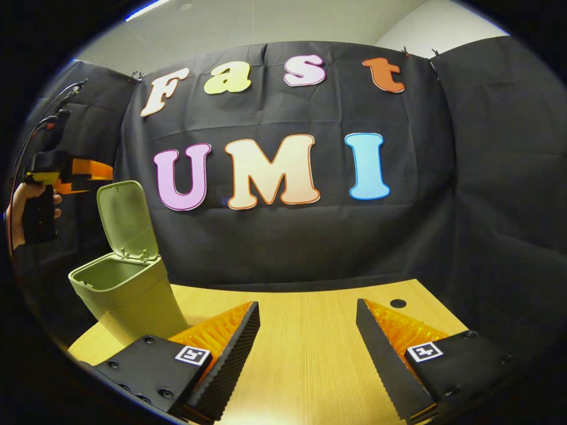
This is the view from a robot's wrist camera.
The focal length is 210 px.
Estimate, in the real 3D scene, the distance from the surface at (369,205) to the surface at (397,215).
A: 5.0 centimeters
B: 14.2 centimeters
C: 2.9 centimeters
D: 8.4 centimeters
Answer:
B: 14.2 centimeters
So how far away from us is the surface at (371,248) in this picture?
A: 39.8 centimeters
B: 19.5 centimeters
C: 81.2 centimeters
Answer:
C: 81.2 centimeters
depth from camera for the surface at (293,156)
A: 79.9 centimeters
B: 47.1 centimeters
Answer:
A: 79.9 centimeters
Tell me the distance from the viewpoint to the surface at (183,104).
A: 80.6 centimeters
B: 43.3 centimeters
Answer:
A: 80.6 centimeters
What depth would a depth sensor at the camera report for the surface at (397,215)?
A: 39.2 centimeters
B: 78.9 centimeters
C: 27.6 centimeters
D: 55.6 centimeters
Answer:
B: 78.9 centimeters
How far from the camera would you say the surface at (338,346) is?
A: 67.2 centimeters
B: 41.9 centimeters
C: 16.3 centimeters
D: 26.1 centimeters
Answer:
B: 41.9 centimeters
